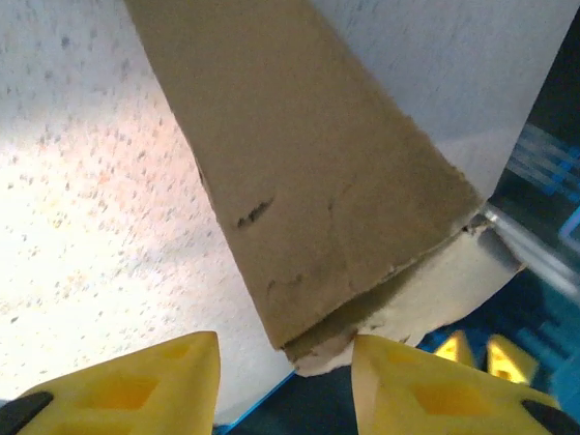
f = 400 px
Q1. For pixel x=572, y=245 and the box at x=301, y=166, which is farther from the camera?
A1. Pixel x=572, y=245 is more distant.

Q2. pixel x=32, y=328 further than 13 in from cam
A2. no

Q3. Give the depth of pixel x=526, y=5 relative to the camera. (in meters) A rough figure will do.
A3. It's about 0.40 m away.

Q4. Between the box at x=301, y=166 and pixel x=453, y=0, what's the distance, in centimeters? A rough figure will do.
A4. ~30 cm

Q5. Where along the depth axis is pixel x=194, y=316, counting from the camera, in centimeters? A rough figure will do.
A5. That's 39 cm.

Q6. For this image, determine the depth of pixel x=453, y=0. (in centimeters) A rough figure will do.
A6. I'd estimate 31 cm.

